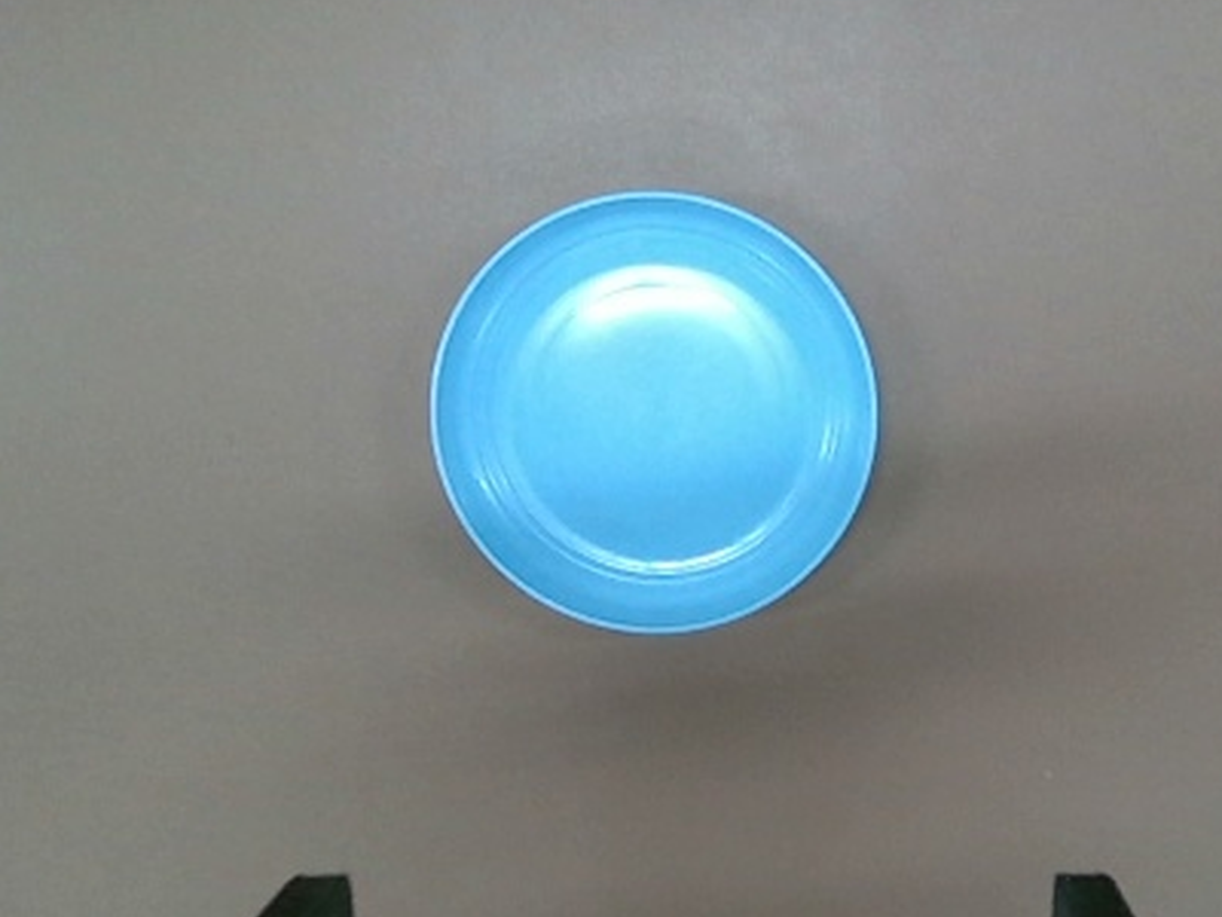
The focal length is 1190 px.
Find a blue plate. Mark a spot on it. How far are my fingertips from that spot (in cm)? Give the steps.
Where the fingertips would meet: at (708, 901), depth ≈ 16.4 cm
Blue plate: at (655, 377), depth ≈ 54.3 cm
Forward = object depth − fingertip depth = 54.3 − 16.4 = 37.9 cm
Right of the fingertips ≈ -4.8 cm
Down from the fingertips ≈ -9.7 cm
Total distance = √(forward² + right² + down²) = √(37.9² + (-4.8)² + (-9.7)²) = 39.4 cm
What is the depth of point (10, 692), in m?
0.562
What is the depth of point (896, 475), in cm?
55.7
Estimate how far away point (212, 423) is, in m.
0.545
